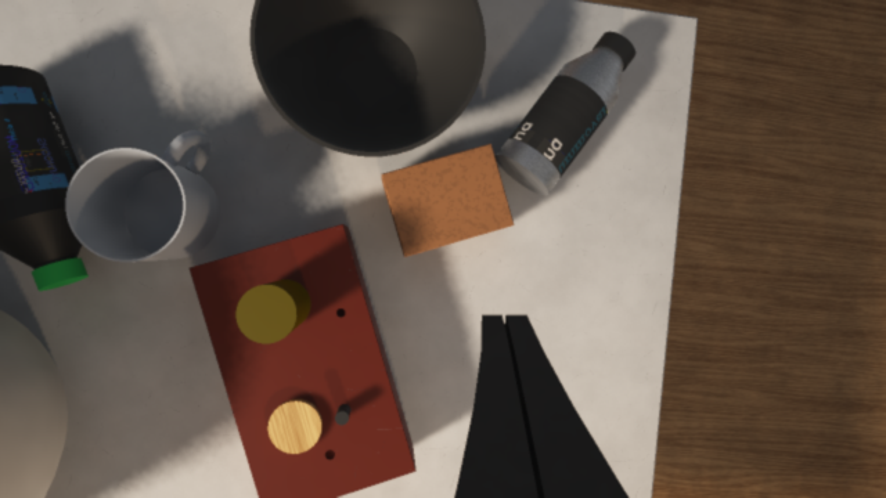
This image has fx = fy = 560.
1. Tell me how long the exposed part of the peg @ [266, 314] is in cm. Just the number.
5.9
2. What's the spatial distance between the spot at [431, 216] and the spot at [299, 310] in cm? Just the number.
11.6
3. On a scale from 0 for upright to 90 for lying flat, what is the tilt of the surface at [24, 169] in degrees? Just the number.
58
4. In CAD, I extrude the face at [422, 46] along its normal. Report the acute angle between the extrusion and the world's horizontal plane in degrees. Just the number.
44
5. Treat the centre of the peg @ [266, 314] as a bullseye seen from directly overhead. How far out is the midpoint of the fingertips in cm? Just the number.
9.6
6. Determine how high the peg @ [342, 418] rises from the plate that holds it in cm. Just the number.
1.8
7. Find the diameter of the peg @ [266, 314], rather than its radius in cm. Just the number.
3.4
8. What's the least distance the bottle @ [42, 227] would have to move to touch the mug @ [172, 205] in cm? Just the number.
0.7
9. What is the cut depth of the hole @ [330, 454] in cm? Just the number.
0.4
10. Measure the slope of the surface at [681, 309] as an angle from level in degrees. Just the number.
0
